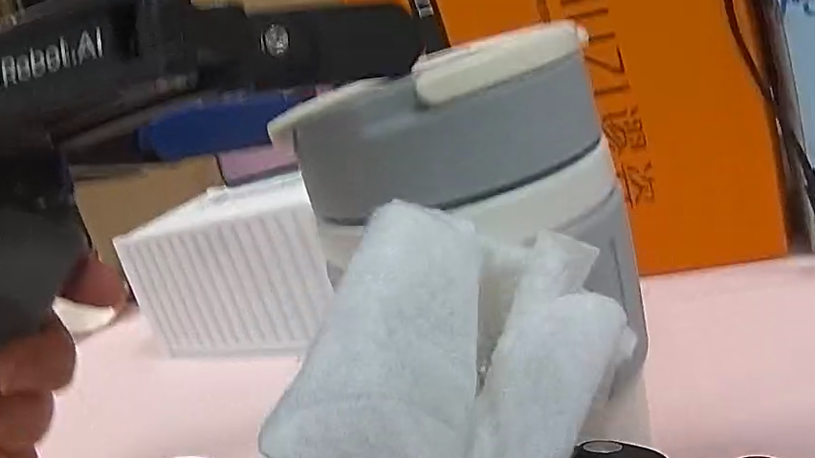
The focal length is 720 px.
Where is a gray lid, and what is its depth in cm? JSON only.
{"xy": [488, 117], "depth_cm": 15.2}
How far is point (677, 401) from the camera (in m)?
0.267
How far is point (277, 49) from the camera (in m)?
0.142
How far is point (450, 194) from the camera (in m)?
0.156
